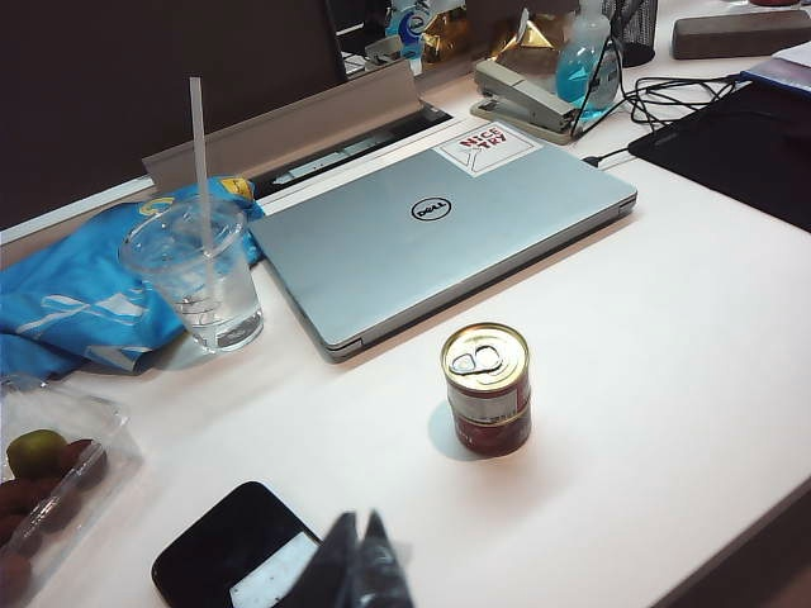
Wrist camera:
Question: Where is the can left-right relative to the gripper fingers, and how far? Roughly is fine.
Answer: 5 cm right.

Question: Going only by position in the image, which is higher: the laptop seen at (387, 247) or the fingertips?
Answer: The laptop seen at (387, 247).

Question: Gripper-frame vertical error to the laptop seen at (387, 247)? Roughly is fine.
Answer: 13 cm down.

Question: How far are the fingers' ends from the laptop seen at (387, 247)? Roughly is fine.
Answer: 45 cm.

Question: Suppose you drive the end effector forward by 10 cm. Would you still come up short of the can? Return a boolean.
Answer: True

